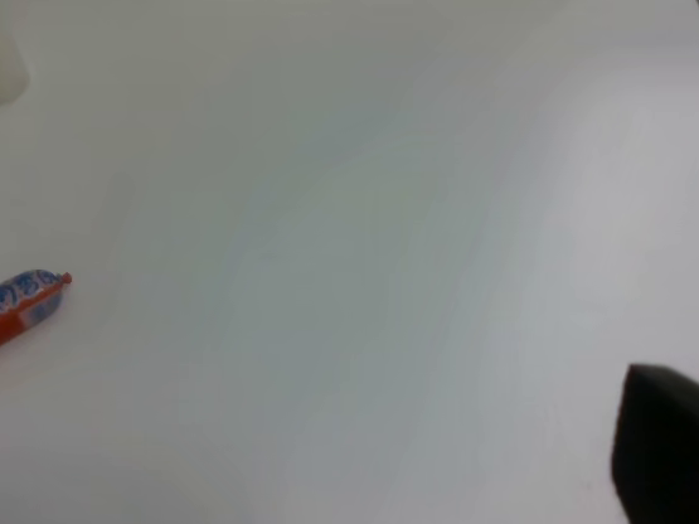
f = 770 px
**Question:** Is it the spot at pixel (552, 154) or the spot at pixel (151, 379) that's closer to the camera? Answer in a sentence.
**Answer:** In this photo, of the spot at pixel (552, 154) and the spot at pixel (151, 379), the one closer to the camera is the spot at pixel (151, 379).

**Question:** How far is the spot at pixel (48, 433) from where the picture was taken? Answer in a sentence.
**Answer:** From the viewpoint of this photo, the spot at pixel (48, 433) is 389 millimeters away.

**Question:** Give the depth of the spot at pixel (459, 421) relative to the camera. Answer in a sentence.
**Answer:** Judging by eye, the spot at pixel (459, 421) is 394 millimeters from the camera.

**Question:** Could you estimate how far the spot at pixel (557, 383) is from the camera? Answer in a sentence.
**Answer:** In camera coordinates, the spot at pixel (557, 383) has a depth of 407 millimeters.

